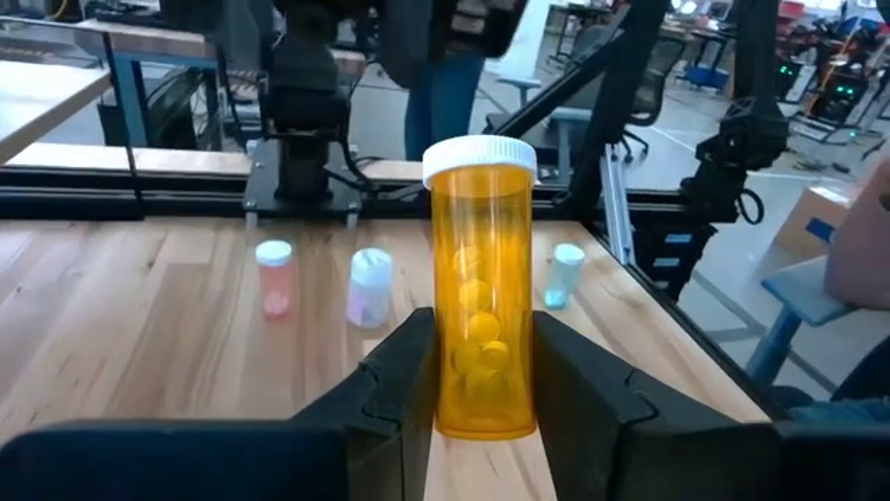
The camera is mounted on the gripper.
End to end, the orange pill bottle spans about 6.3 centimetres.
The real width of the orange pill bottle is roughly 2.1 centimetres.
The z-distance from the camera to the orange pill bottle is 9.3 centimetres.
